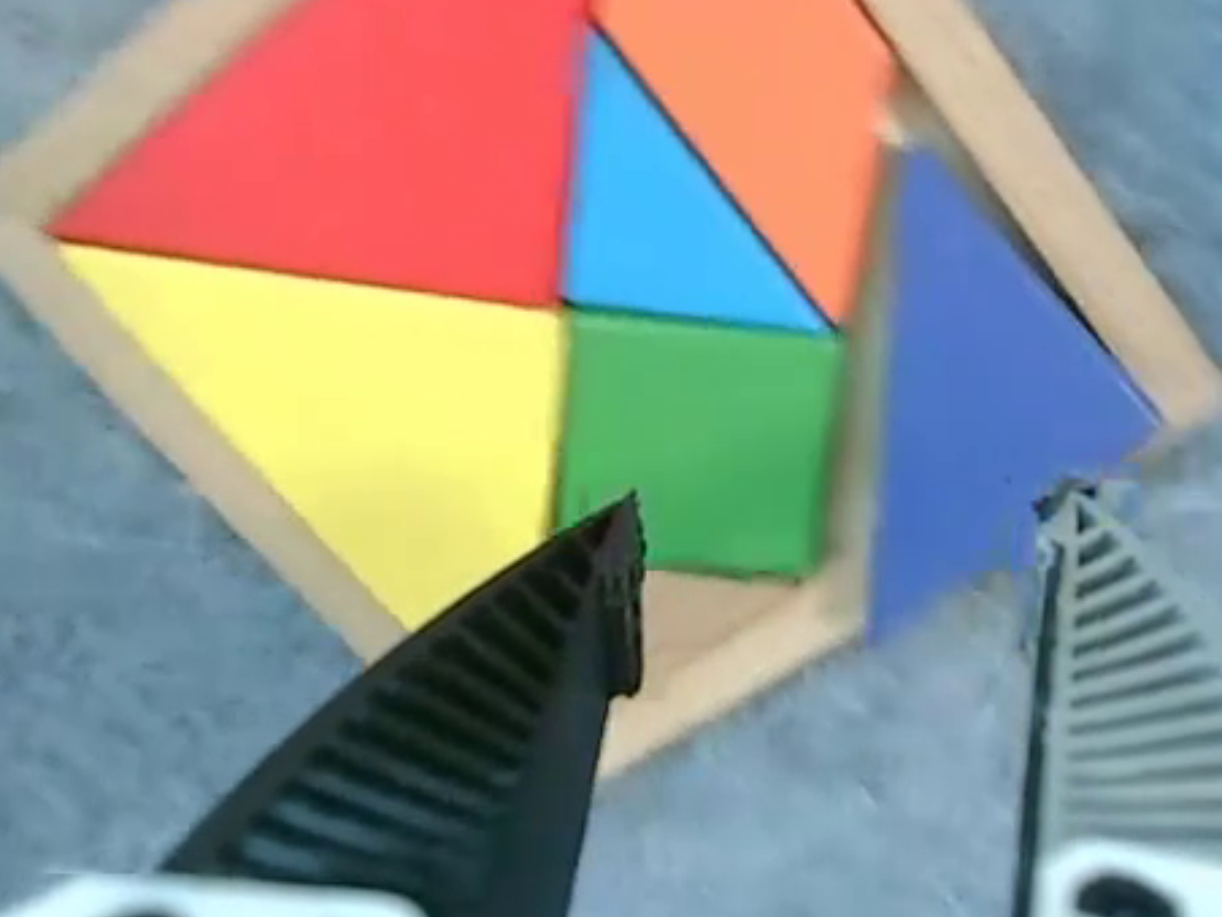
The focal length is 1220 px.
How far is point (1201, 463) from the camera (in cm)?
16.3
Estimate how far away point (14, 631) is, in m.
0.189
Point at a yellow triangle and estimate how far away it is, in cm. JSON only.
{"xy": [393, 409], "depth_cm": 16.0}
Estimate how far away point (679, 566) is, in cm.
16.4
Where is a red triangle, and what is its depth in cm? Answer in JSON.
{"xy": [379, 139], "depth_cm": 14.9}
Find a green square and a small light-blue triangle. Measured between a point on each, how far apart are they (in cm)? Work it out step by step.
Green square: pixel (704, 420), depth: about 15.6 cm
Small light-blue triangle: pixel (663, 244), depth: about 14.9 cm
Gap across the image: about 2.2 cm
Depth gap = 15.6 - 14.9 = 0.7 cm
Straight-line distance = sqrt(gap across the image^2 + depth gap^2) = sqrt(2.2^2 + 0.7^2) = 2.3 cm
